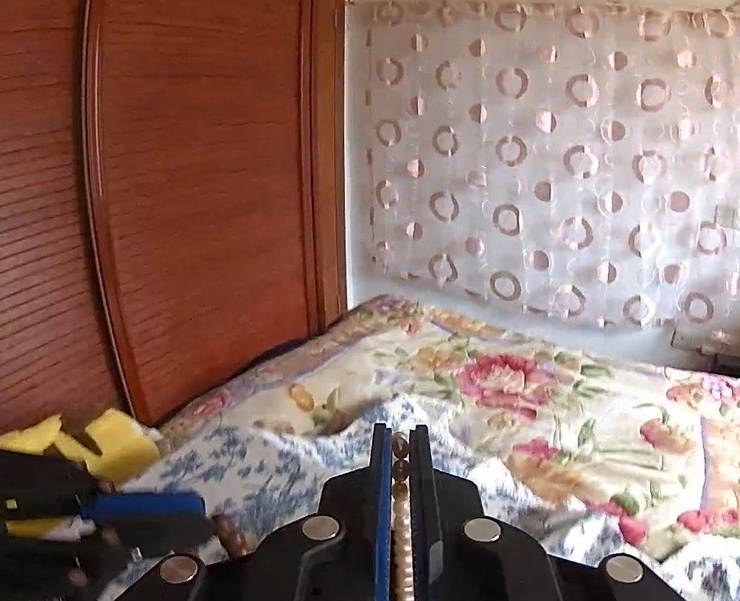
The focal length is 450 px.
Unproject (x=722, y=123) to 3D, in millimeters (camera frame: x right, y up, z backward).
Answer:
(1431, 767, -1350)

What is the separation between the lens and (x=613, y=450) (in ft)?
2.88

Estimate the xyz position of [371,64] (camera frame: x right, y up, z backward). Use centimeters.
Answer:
(-0.6, 122.5, -213.2)

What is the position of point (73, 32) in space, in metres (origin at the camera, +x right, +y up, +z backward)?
(-0.625, 0.567, -0.672)

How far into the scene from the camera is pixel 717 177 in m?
1.44

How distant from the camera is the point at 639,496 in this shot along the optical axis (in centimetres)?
72.3

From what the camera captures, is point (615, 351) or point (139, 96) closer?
point (139, 96)

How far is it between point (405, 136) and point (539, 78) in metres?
0.73

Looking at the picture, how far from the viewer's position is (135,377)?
0.96 metres

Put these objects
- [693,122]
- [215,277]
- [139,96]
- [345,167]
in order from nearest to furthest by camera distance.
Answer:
[139,96], [215,277], [693,122], [345,167]

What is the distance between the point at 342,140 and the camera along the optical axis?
7.591ft

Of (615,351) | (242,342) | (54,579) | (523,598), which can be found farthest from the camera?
(615,351)

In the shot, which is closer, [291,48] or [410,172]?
[291,48]

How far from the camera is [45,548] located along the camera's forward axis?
11.9cm

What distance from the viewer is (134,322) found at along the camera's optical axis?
3.101 feet

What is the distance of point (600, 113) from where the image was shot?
64.82 inches

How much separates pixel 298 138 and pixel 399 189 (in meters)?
1.03

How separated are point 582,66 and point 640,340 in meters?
1.27

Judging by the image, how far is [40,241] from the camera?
744 millimetres

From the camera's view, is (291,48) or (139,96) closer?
(139,96)

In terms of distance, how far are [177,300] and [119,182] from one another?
1.090ft

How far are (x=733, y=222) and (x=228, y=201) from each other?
6.281 ft

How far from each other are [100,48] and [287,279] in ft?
2.88
